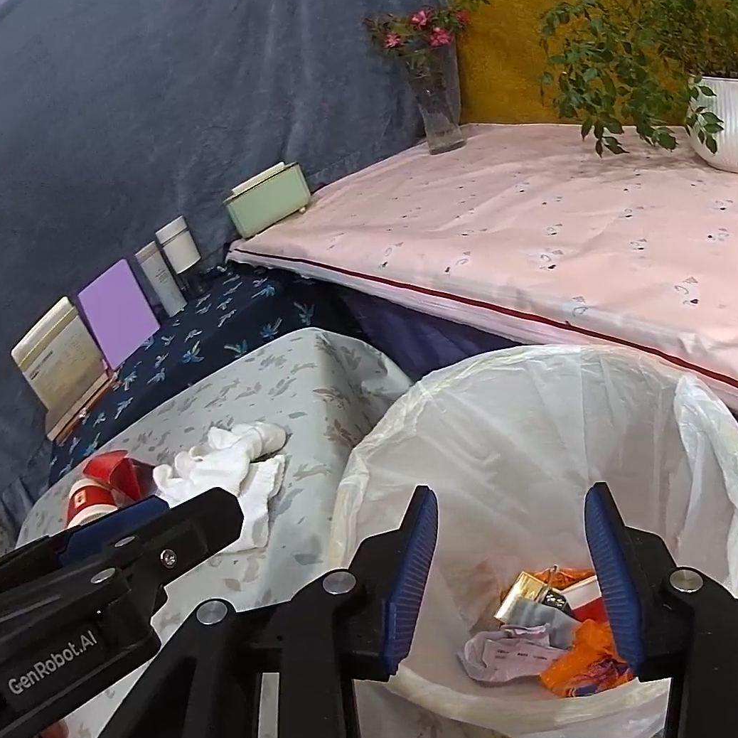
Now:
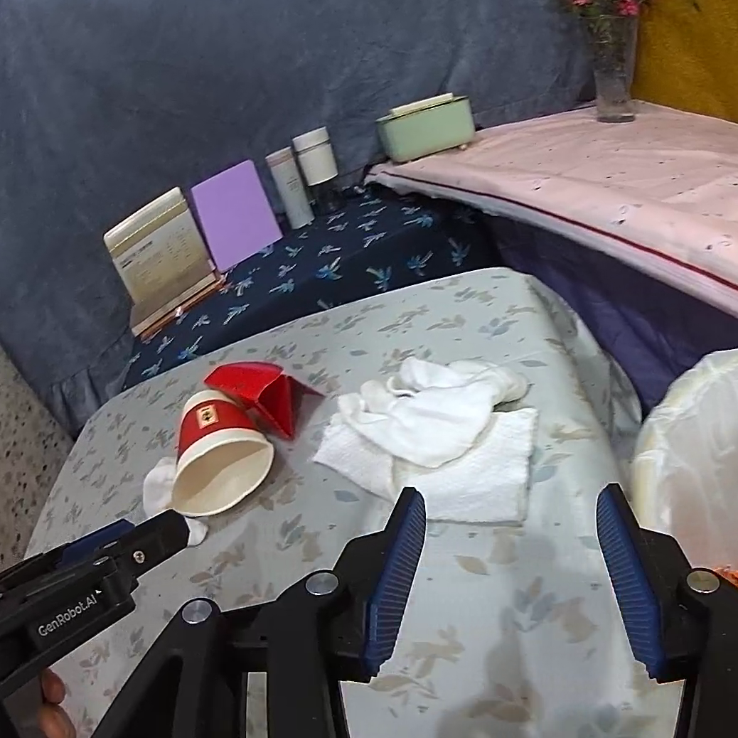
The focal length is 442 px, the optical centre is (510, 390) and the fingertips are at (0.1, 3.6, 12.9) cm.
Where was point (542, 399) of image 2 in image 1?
[295, 445]
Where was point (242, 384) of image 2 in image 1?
[104, 470]
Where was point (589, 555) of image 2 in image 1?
[301, 569]
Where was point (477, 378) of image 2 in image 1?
[241, 437]
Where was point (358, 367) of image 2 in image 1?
[187, 442]
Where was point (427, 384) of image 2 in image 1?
[211, 449]
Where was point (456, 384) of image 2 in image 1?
[231, 444]
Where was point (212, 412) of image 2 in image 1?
[83, 496]
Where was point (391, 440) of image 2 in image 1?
[184, 497]
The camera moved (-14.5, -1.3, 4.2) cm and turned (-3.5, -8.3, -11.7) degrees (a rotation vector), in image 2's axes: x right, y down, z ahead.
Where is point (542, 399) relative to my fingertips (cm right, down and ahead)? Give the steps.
Match in image 1: (295, 445)
Lens distortion: too large to triangulate
Depth ≈ 29.5 cm
Right of the camera = (x - centre x) × depth / focal length = (542 - 510) × 29.5 / 442 = 2.1 cm
Down from the camera = (y - centre y) × depth / focal length = (399 - 390) × 29.5 / 442 = 0.6 cm
Offset = (right, down, depth) - fingertips = (2.1, 0.6, 29.5) - (0.1, 3.6, 12.9) = (2.0, -3.0, 16.6) cm
Between the fingers? no
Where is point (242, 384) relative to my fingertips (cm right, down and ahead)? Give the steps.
Match in image 1: (104, 470)
Lens distortion: too large to triangulate
Depth ≈ 28.2 cm
Right of the camera ≈ -19.7 cm
Down from the camera ≈ -0.4 cm
Offset = (right, down, depth) - fingertips = (-19.7, -0.4, 28.2) - (0.1, 3.6, 12.9) = (-19.8, -4.0, 15.3) cm
Between the fingers? no
